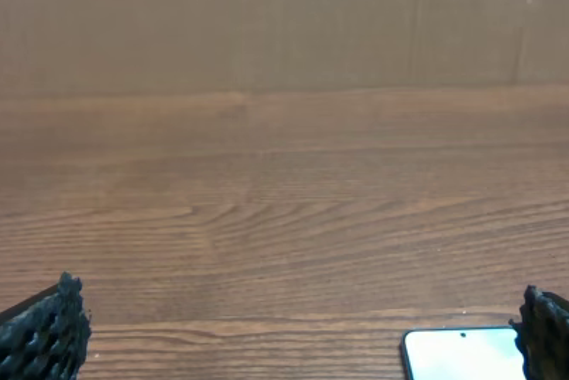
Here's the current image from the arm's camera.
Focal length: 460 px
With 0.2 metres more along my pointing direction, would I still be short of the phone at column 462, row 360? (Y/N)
N
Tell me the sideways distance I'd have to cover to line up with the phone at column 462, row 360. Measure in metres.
right by 0.091 metres
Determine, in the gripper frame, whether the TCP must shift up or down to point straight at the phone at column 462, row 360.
down
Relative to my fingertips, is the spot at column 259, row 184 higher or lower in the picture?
higher
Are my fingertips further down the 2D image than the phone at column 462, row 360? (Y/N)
N
